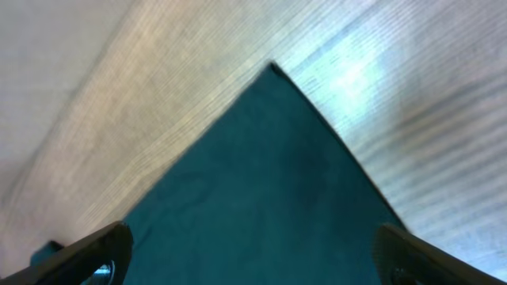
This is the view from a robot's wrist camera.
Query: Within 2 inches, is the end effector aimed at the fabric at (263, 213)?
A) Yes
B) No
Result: B
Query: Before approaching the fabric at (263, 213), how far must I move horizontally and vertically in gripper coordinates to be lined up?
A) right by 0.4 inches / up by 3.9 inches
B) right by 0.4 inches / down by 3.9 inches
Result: B
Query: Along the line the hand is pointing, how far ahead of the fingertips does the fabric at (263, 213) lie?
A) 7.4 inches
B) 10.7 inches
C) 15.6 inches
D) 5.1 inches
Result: D
